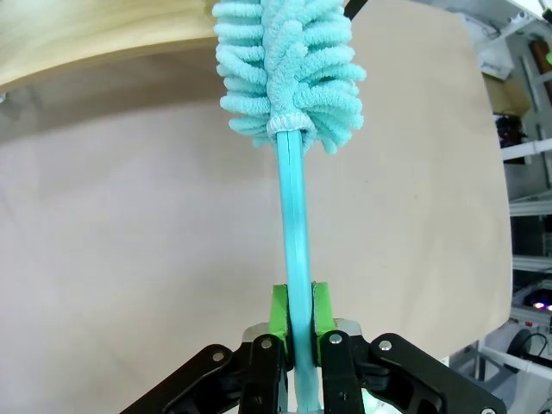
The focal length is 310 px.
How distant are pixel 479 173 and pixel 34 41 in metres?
0.587

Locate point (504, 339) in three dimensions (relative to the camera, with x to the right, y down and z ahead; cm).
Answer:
(152.0, 85.9, 161.1)

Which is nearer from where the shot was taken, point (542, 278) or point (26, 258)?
point (26, 258)

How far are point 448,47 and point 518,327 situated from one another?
2165 mm

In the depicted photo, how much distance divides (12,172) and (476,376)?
2206mm

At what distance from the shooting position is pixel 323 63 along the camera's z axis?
0.113 meters

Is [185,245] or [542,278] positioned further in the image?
[542,278]

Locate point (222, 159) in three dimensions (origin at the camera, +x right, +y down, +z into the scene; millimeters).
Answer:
(-65, -60, 346)

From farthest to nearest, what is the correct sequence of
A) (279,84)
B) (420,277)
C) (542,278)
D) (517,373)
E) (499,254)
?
(542,278), (517,373), (499,254), (420,277), (279,84)

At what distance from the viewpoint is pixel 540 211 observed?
3.776 ft

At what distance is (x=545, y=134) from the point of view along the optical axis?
6.710ft

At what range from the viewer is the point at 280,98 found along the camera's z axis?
11.3 cm

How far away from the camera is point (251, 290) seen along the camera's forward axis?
1.147ft

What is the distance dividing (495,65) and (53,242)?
2218mm

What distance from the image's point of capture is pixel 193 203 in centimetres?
33.7

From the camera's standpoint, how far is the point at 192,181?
1.105 feet

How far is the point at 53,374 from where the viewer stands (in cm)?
28.3
